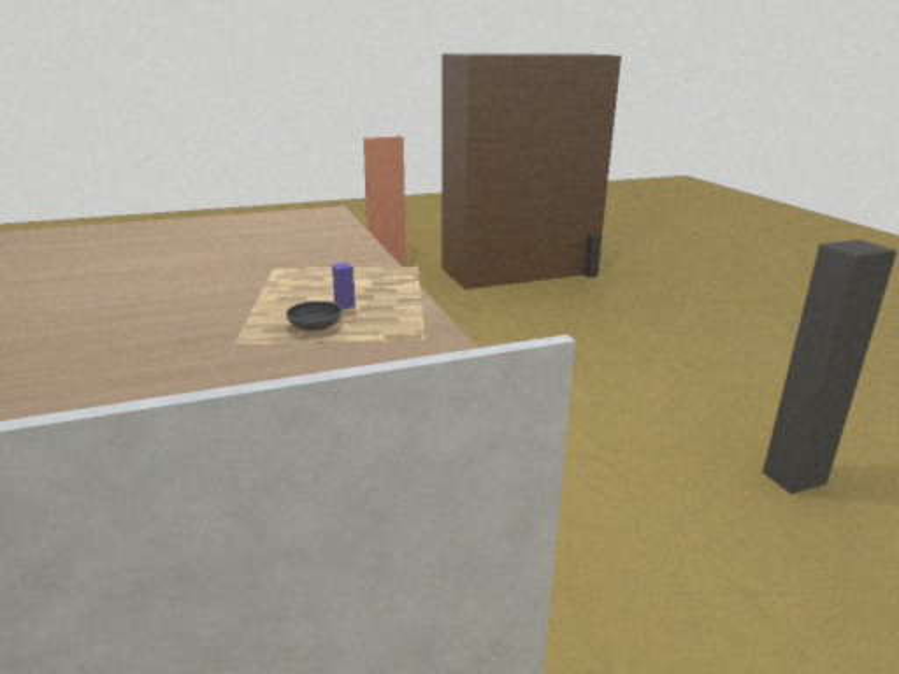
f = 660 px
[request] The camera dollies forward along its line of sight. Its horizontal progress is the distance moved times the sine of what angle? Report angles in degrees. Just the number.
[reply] 65
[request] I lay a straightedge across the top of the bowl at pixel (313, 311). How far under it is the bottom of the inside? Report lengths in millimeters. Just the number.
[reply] 23
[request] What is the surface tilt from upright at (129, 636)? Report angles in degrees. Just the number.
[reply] 0
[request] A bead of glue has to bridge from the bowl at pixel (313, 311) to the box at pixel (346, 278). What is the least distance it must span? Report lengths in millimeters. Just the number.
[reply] 27
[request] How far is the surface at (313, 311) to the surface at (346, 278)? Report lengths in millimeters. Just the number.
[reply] 87
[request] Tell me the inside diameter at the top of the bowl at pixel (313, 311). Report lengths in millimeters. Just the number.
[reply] 91
